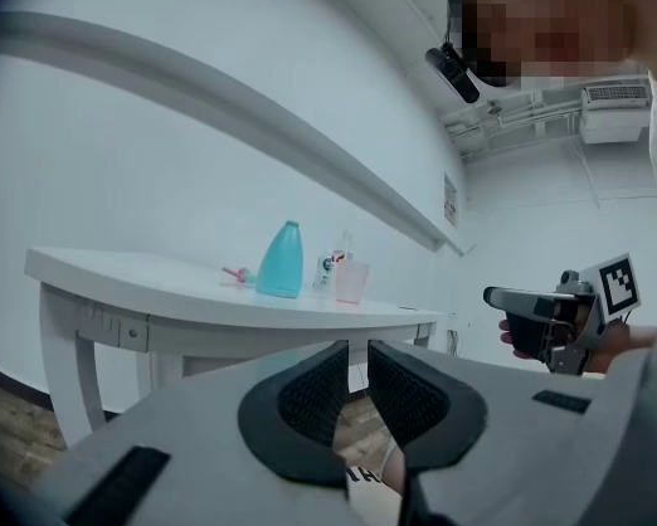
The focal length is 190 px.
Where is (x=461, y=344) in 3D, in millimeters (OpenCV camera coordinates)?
(1562, 1024, 1867)

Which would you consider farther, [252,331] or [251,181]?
[251,181]

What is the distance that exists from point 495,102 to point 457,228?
1515 millimetres

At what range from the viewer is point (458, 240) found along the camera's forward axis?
1.883 metres

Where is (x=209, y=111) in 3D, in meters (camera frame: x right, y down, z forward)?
(-0.551, -0.645, 0.635)

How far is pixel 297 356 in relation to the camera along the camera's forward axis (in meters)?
0.094

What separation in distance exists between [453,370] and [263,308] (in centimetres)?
19.0

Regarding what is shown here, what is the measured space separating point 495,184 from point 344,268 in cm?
278.3

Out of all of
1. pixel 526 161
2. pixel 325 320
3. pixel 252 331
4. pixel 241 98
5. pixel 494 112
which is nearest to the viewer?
pixel 252 331

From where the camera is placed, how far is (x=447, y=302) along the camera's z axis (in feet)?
6.166

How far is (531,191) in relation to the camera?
1.430 metres

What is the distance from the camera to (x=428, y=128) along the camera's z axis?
1468 mm

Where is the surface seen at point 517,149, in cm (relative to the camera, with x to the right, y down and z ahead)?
(255.1, -156.0, 154.3)

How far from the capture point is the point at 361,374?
1179mm

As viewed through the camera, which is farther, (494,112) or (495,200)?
(495,200)

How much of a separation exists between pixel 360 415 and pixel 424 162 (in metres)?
1.988

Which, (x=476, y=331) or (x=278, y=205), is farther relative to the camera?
(x=476, y=331)

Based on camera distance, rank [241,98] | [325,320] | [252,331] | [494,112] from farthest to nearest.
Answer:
[494,112], [241,98], [325,320], [252,331]

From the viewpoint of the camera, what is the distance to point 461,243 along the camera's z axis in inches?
76.48

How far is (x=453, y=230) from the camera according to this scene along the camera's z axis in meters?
1.785

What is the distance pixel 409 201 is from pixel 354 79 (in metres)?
0.927

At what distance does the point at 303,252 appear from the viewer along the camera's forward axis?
3.111ft

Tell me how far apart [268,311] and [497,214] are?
2.762 m
